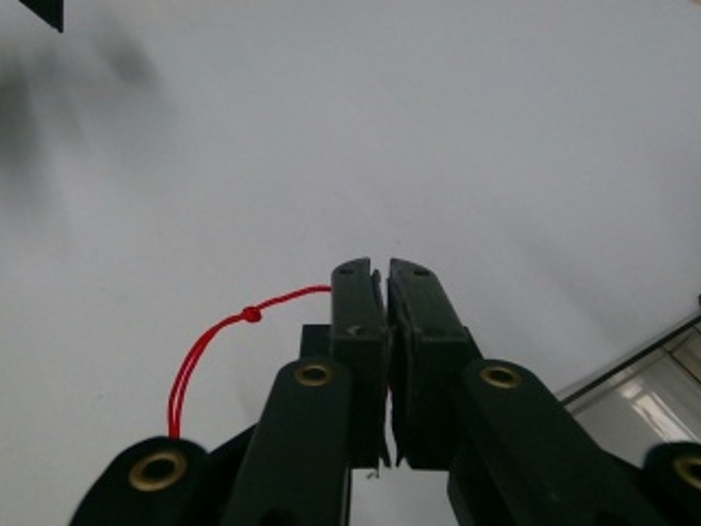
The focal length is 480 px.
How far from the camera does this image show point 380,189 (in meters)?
0.21

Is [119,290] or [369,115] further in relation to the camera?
[369,115]

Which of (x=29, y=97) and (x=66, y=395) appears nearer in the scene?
(x=66, y=395)

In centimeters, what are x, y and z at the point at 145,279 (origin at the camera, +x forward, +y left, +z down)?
(19.4, 8.5, 0.7)

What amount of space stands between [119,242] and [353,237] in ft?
0.34

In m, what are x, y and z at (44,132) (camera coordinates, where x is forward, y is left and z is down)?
(0.257, 0.170, -0.073)

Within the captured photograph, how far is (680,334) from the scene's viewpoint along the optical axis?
0.545ft

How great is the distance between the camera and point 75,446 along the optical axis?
0.16m

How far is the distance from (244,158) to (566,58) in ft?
0.60

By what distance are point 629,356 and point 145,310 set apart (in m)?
0.18

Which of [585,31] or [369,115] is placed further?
[585,31]

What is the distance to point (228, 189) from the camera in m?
0.22

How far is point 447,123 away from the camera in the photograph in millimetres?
237

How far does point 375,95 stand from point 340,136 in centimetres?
3.7

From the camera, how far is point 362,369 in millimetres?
73

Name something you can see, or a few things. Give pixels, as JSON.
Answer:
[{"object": "red string", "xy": [211, 334]}]

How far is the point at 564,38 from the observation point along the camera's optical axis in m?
0.27

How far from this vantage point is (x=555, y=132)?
0.749ft
